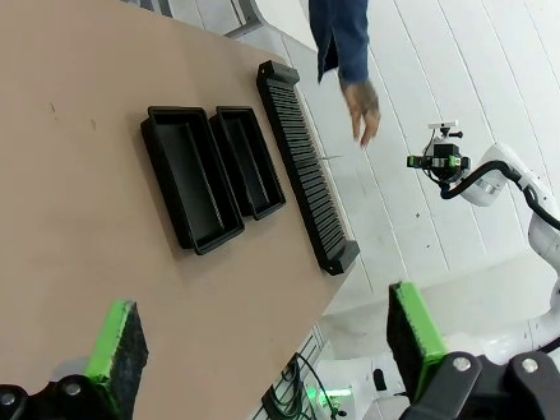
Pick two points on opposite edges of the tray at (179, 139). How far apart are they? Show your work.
Real span ~ 18.9 cm
Edges: (168, 108), (216, 247)
Span in the image = sqrt((216 - 168)**2 + (247 - 108)**2) = 147 px
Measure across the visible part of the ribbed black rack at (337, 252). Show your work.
Real span ~ 47.8 cm
Edges: (270, 62), (344, 271)
Span in the image = sqrt((344 - 270)**2 + (271 - 62)**2) = 222 px
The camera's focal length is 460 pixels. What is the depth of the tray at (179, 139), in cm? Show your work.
Distance from the camera = focal length * real span / span in the image = 460 * 18.9 / 147 = 59.1 cm
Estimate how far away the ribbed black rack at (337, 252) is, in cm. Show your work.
Distance from the camera = focal length * real span / span in the image = 460 * 47.8 / 222 = 99.0 cm
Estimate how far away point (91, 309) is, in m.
0.389
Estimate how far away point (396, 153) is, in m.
2.086
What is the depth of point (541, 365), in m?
0.087
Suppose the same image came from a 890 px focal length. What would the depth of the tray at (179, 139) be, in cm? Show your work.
Distance from the camera = focal length * real span / span in the image = 890 * 18.9 / 147 = 114.4 cm
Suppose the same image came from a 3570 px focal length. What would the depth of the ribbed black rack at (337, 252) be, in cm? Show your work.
Distance from the camera = focal length * real span / span in the image = 3570 * 47.8 / 222 = 768.7 cm
